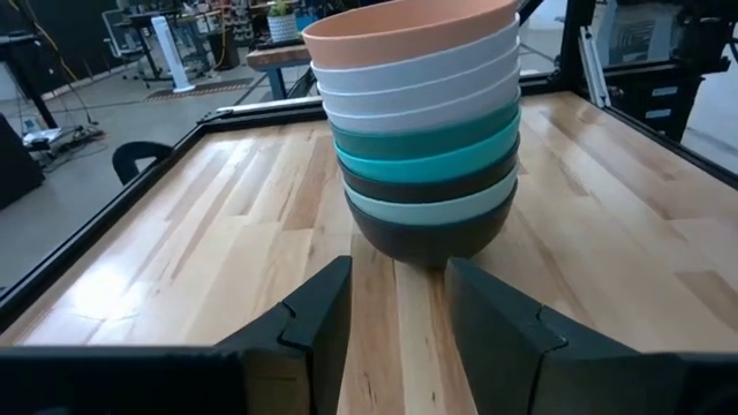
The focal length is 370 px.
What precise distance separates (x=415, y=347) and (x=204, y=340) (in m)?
0.174

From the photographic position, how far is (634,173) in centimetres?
44.0

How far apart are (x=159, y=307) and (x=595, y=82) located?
0.733m

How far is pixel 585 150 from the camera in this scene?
19.94 inches

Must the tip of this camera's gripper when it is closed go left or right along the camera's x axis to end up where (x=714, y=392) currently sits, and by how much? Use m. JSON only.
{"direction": "right", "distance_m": 0.024}

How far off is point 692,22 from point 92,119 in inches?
208.19

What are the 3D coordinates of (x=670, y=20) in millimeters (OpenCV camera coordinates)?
(575, -366, 710)

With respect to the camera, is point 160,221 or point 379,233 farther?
point 160,221

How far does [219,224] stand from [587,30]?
2.272 ft

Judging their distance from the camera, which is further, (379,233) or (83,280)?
(83,280)

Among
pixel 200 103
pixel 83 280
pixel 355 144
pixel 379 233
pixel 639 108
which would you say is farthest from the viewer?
pixel 200 103

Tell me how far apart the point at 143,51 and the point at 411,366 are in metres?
6.413

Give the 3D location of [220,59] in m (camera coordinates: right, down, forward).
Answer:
(-2.259, -2.269, 5.569)

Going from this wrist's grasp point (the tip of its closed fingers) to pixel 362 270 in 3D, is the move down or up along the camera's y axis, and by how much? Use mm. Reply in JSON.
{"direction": "down", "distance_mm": 38}

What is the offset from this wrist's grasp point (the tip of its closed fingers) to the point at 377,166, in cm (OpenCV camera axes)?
(-0.6, -4.9, 14.7)

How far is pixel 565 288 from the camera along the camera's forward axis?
1.004ft

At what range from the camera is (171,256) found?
16.30 inches

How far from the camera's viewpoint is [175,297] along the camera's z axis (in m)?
0.355

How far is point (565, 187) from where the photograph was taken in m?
0.434

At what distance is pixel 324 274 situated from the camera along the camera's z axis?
0.298ft

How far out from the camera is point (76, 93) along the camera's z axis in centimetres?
466.9

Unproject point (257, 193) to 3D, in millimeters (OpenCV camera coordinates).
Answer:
(-158, -24, 519)

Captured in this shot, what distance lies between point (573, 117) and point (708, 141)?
2.409m

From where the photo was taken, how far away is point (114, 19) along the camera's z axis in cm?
496.3

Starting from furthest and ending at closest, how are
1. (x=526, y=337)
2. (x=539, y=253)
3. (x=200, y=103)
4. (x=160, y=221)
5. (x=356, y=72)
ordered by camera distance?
(x=200, y=103) → (x=160, y=221) → (x=539, y=253) → (x=356, y=72) → (x=526, y=337)

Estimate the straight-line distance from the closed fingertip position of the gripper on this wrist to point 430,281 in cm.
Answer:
23.0

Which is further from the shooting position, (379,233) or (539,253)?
(539,253)
